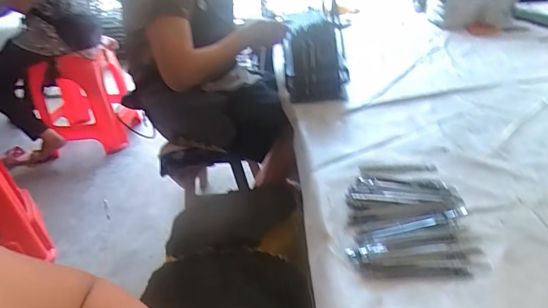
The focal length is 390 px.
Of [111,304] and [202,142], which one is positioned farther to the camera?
[202,142]

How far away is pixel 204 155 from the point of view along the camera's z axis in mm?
1097

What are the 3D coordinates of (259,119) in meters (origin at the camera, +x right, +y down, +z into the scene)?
(-0.041, -0.100, 1.132)

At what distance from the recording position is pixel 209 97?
3.446 ft

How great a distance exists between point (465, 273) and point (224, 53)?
73.5cm

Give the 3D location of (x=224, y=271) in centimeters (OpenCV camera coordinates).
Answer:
(-11.2, 26.7, 87.9)

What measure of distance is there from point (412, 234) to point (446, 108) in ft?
1.450

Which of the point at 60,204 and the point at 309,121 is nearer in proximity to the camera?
the point at 309,121

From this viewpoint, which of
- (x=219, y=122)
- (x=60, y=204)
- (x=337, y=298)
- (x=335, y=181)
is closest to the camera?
(x=337, y=298)

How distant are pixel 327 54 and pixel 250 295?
0.589 metres

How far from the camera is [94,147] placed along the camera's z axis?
5.607 feet

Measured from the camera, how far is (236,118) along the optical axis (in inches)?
44.03

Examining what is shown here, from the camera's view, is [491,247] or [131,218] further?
[131,218]

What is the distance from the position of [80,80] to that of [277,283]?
47.60 inches

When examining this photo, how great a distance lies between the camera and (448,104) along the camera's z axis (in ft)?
2.896

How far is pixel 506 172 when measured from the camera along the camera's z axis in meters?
0.653

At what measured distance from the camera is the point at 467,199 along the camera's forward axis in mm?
591

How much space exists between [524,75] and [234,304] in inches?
36.11

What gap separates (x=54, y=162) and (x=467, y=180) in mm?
1652

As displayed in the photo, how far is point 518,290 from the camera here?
0.455 m

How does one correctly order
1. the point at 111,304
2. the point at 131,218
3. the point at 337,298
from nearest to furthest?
the point at 111,304, the point at 337,298, the point at 131,218

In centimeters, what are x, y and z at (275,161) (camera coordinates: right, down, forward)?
(0.6, 2.6, 128.9)

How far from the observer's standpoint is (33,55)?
151.5cm
